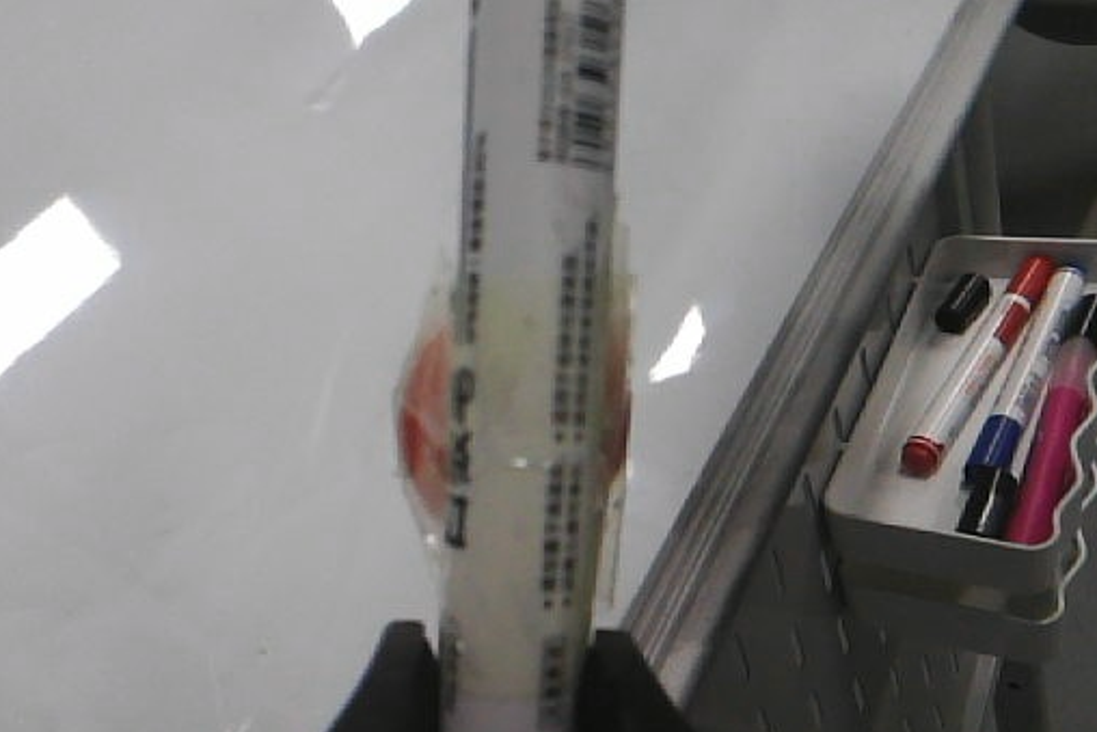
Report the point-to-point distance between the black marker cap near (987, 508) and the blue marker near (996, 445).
3.2 centimetres
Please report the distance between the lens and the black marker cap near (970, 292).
51.2 centimetres
